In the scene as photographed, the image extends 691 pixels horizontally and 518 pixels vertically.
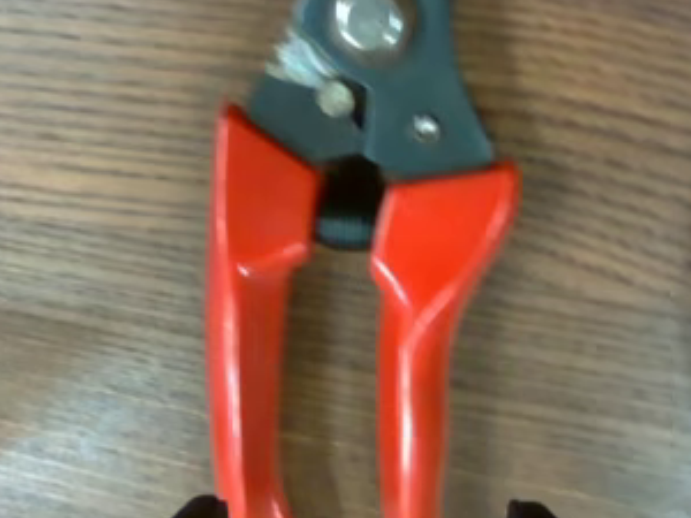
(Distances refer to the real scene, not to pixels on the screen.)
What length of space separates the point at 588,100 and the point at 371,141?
37 millimetres

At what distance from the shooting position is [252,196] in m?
0.122

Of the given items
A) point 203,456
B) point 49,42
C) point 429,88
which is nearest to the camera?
point 429,88

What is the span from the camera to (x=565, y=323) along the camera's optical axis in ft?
0.451

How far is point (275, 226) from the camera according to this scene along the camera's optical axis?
12.3 cm

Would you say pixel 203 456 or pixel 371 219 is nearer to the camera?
pixel 371 219

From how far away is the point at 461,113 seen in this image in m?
0.115

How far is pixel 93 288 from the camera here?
0.501 ft

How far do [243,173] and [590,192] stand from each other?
59mm

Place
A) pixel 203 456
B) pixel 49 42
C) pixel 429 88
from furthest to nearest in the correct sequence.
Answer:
pixel 203 456 > pixel 49 42 > pixel 429 88

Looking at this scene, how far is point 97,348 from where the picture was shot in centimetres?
15.7

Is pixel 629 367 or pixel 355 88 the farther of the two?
pixel 629 367

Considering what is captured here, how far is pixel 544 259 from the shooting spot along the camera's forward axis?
0.134m

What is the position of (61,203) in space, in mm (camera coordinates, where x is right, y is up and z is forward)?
(-55, 11, 147)

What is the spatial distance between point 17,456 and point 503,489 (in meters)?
0.109

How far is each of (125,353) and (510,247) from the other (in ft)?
0.268

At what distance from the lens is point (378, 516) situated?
0.160 m

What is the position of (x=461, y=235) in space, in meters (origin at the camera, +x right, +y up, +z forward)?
(0.019, 0.004, 0.119)

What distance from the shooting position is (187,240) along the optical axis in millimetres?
145

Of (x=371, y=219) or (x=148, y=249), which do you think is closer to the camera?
(x=371, y=219)

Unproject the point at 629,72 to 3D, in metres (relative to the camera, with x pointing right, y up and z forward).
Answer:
(0.047, 0.031, 0.120)

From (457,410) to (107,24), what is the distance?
0.320 ft

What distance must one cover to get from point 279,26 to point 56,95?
0.045 metres
